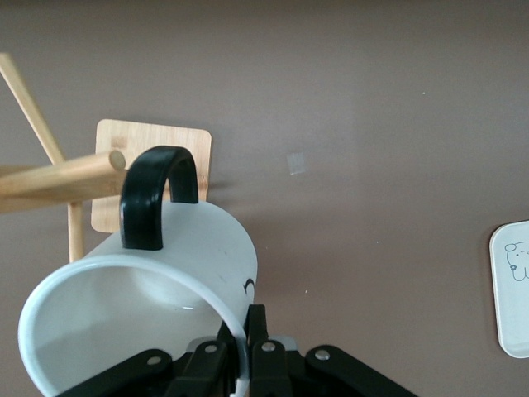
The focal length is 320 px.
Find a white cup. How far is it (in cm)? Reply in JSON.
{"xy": [120, 302], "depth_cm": 18.6}
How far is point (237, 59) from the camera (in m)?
0.454
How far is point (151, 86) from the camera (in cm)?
45.1
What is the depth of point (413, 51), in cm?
46.6
